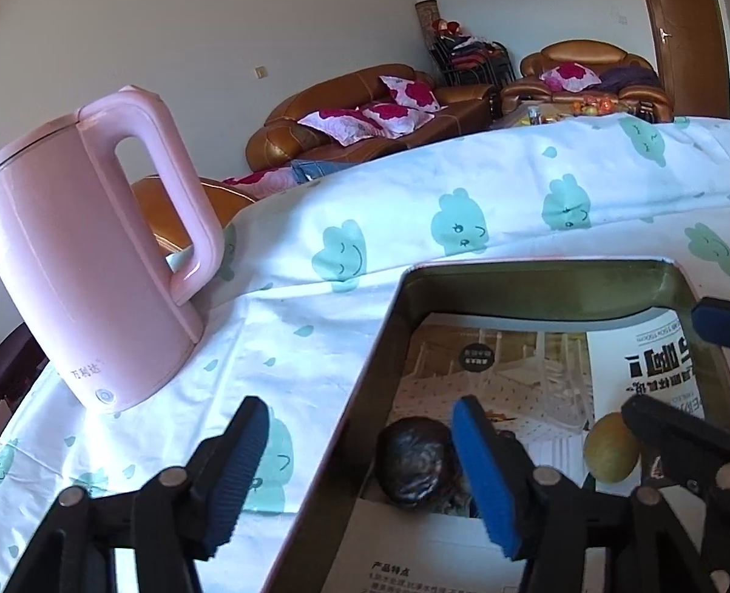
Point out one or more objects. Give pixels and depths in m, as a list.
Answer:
- dark fruit (412, 468): 0.130 m

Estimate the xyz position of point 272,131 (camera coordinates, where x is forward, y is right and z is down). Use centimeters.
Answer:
(209.5, -56.7, -102.7)

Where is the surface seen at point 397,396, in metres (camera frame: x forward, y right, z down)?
(0.183, 0.017, 0.051)

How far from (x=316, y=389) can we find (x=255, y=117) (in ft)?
8.178

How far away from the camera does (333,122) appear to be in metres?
2.002

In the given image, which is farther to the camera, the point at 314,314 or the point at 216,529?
the point at 314,314

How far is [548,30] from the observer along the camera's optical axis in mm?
2727

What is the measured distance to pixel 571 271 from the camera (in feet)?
0.541

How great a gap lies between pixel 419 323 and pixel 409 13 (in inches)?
172.70

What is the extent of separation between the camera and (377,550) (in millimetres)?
121

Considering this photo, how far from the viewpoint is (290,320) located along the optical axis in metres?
0.256

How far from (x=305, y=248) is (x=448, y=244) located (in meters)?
0.114

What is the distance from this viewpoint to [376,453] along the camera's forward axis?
0.143 meters

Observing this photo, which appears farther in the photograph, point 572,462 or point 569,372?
point 569,372

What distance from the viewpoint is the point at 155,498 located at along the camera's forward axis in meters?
0.064

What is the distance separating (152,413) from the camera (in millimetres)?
225

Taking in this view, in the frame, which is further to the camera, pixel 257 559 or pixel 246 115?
pixel 246 115

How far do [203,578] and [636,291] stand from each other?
253mm
